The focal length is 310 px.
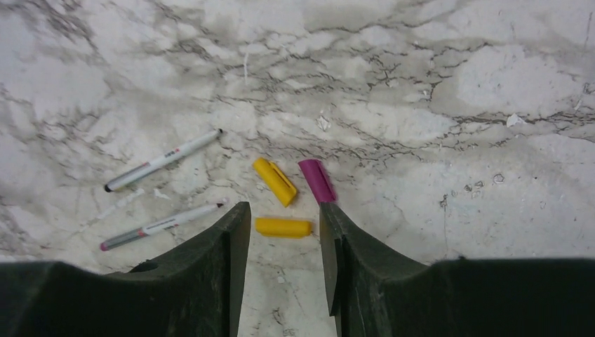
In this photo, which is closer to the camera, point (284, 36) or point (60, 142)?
point (284, 36)

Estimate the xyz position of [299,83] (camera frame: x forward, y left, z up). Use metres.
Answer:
(0.231, 0.000, 0.066)

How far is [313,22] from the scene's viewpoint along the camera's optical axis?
0.748 ft

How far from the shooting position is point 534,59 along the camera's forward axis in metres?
0.186

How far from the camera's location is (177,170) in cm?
26.3

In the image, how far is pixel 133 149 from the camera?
277mm

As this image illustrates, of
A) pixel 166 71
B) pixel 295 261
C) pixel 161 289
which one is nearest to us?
pixel 161 289

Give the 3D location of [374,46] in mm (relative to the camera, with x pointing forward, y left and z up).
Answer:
(215, -53, 88)

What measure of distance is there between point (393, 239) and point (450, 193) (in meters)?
0.049

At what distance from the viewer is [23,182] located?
320mm

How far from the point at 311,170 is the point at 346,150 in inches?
1.13

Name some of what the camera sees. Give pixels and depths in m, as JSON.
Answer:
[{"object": "flat yellow cap", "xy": [283, 226], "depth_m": 0.226}, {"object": "marble table", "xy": [435, 98], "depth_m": 0.203}, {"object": "magenta cap", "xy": [317, 180], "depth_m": 0.217}, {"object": "slanted yellow cap", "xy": [276, 181], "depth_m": 0.227}]

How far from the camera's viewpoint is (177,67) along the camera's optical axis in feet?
0.865

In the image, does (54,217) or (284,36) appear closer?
(284,36)

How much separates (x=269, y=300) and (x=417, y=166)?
0.150 metres

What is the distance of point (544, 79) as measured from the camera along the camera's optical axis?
18.5 centimetres

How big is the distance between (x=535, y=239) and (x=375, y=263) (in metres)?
0.170

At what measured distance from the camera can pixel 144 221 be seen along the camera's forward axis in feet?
0.895
